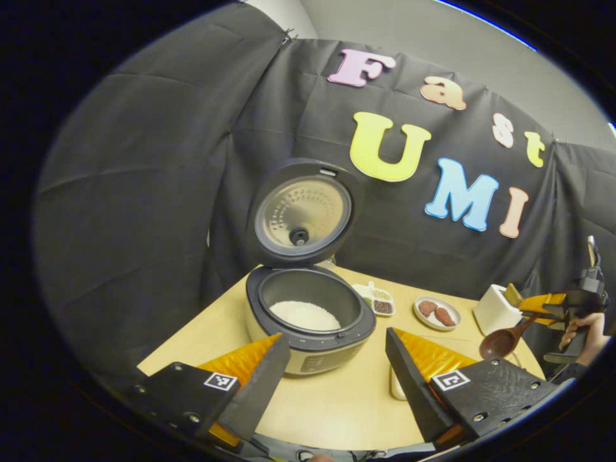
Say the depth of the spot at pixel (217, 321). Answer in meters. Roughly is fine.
About 0.42 m
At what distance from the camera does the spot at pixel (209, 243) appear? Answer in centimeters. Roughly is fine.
About 95 cm
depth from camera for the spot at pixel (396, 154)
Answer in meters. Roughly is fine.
About 0.75 m
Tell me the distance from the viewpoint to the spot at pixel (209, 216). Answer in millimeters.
About 830 mm
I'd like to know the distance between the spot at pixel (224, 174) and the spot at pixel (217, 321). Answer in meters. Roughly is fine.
About 0.69 m
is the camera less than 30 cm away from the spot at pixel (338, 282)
No
